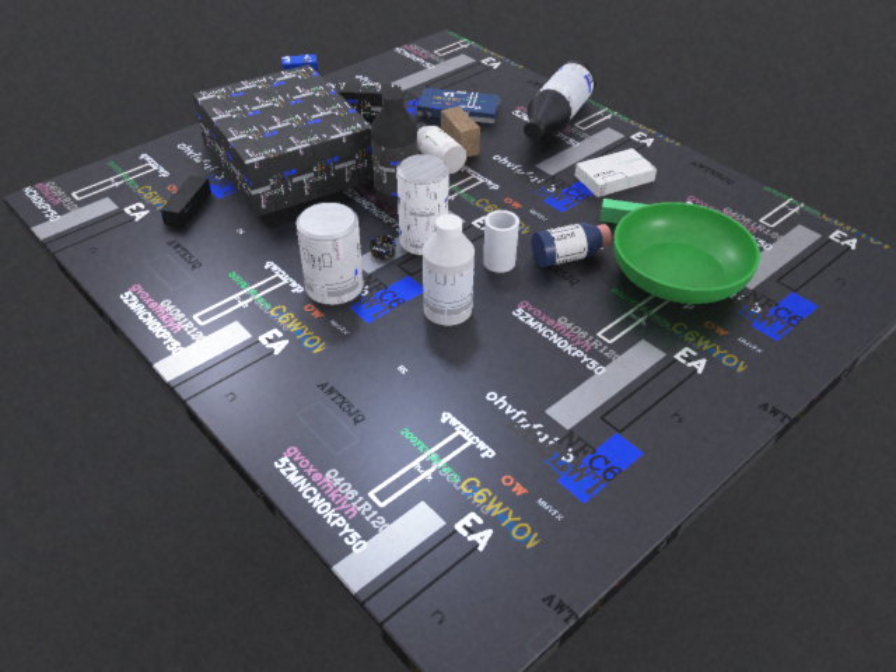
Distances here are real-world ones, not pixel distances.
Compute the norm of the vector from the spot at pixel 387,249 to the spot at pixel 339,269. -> 132 mm
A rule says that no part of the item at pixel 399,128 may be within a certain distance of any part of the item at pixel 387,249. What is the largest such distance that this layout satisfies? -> 94 mm
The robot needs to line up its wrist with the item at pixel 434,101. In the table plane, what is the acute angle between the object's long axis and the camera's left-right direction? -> 11 deg
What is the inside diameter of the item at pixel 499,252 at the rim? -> 36 mm
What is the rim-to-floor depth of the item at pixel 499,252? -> 65 mm
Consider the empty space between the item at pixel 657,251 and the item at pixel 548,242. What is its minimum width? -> 7 mm
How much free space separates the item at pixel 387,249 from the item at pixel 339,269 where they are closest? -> 41 mm
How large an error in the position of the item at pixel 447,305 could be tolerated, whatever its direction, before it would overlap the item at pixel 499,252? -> 64 mm
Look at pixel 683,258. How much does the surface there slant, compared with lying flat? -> 0 deg
